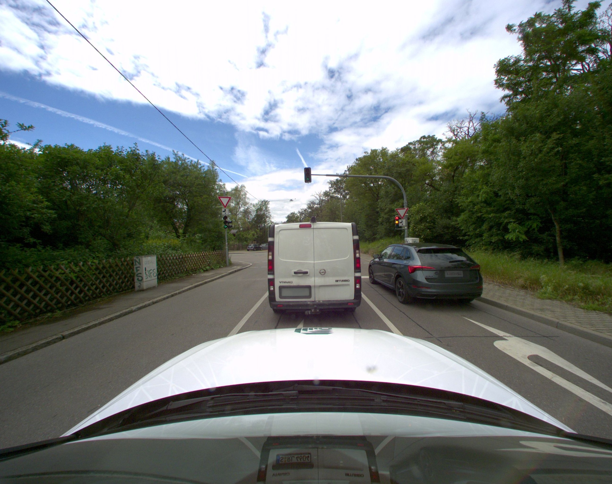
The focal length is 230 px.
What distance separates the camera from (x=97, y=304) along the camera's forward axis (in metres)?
5.97

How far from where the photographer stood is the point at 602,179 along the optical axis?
8.03 meters

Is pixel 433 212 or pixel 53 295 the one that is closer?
pixel 53 295

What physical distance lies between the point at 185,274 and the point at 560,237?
1678 centimetres

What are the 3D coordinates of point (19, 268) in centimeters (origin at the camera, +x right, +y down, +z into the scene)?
(-639, 60, 502)

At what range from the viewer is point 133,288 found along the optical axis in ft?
25.1

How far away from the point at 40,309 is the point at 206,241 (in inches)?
409

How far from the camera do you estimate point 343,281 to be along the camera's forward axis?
4.35 meters

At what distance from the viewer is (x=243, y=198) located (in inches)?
2613

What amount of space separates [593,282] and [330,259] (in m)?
5.38

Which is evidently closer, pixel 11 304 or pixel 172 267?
pixel 11 304

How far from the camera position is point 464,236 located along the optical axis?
14907 millimetres

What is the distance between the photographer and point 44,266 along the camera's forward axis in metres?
5.61

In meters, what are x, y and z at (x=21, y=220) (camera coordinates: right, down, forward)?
(-5.60, -0.38, 4.45)

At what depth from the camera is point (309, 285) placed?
431 centimetres

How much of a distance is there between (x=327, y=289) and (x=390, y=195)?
20975 mm

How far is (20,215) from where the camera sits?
4.39 m

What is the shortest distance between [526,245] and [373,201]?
21.8m

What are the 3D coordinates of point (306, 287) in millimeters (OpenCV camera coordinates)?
(-65, 874, 4308)

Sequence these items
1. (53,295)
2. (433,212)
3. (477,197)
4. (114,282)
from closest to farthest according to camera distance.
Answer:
1. (53,295)
2. (114,282)
3. (477,197)
4. (433,212)

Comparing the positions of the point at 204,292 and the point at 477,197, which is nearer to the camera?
the point at 204,292

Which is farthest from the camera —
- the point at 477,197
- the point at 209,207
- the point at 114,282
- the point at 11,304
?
the point at 209,207

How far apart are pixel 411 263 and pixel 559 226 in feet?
34.3
